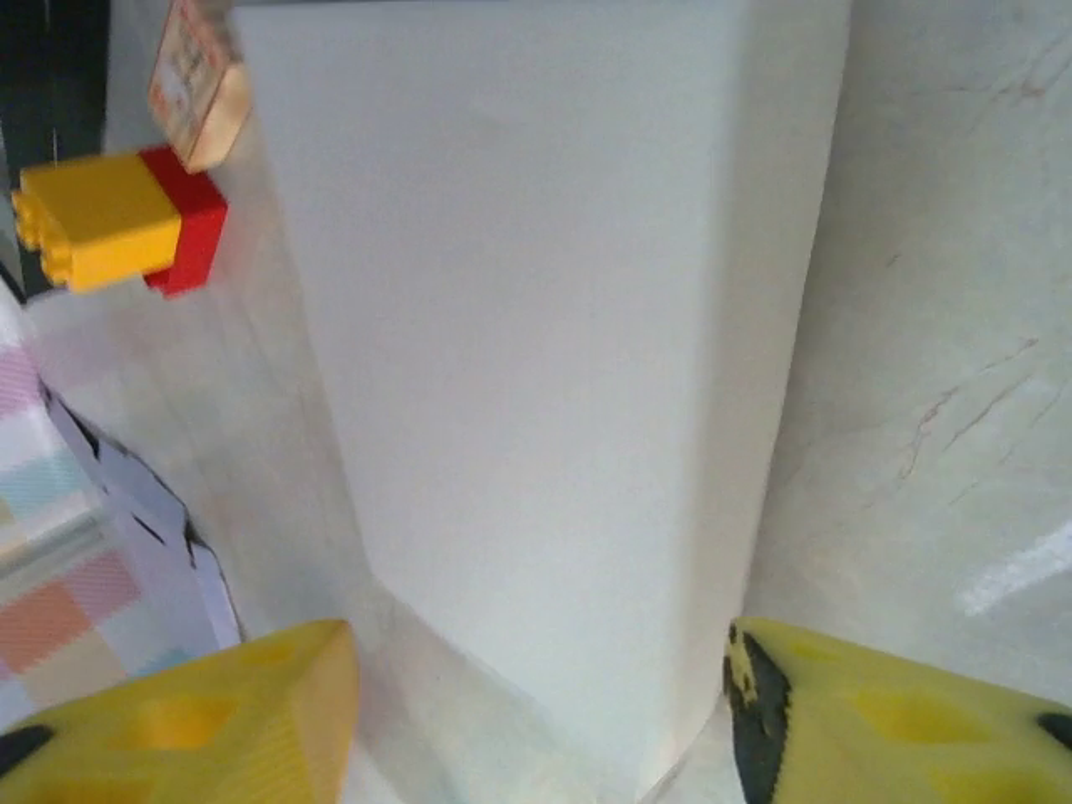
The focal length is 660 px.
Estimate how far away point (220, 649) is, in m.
0.63
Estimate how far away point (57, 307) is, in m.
0.50
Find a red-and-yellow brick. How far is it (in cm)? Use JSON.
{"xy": [101, 218], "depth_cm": 23.0}
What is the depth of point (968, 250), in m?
0.11
